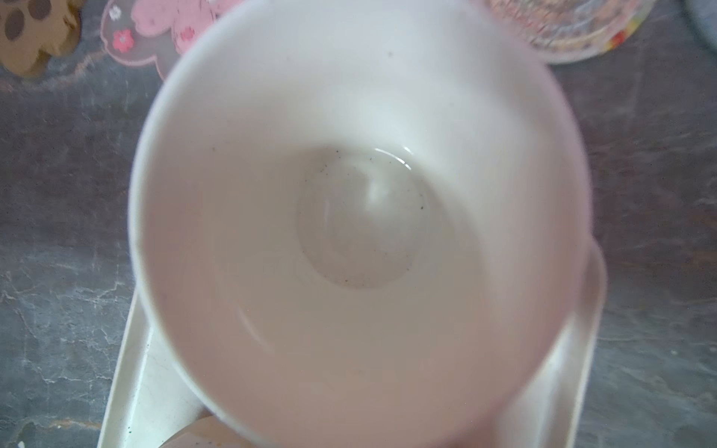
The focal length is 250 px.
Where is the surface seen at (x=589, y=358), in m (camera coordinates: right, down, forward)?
(0.128, 0.072, 0.136)

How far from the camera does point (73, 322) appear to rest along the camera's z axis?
193mm

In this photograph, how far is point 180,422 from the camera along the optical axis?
173mm

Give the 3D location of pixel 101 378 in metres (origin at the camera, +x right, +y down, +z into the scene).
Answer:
(-0.188, 0.112, 0.187)

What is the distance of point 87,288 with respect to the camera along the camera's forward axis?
7.56 inches

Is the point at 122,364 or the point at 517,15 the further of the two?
the point at 122,364

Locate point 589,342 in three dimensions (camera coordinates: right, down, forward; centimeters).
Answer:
(12.9, 6.4, 13.7)

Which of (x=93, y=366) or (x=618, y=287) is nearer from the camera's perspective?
(x=618, y=287)

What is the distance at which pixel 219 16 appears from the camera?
18.3 centimetres

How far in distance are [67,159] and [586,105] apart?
0.369m

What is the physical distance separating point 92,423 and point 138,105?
22.6 cm

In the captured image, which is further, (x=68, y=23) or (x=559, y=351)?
(x=68, y=23)

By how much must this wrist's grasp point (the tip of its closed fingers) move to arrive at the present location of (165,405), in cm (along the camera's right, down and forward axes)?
(-13.0, 7.2, 8.1)

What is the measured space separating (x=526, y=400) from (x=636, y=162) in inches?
5.60

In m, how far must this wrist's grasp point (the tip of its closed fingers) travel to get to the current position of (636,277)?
0.168

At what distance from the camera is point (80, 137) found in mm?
199

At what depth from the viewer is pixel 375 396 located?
0.224ft

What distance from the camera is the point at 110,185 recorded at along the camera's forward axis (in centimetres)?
19.3

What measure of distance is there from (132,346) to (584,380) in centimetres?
29.0

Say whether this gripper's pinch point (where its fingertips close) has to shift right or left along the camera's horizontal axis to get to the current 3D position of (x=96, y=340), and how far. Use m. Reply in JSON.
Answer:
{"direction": "left", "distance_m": 0.192}

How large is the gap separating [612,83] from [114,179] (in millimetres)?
342

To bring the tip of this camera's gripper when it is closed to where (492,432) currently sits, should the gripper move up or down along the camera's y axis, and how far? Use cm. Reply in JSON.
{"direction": "down", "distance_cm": 6.6}

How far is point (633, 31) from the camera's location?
14.7cm

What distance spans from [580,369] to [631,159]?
0.115 metres

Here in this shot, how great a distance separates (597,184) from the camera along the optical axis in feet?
0.480
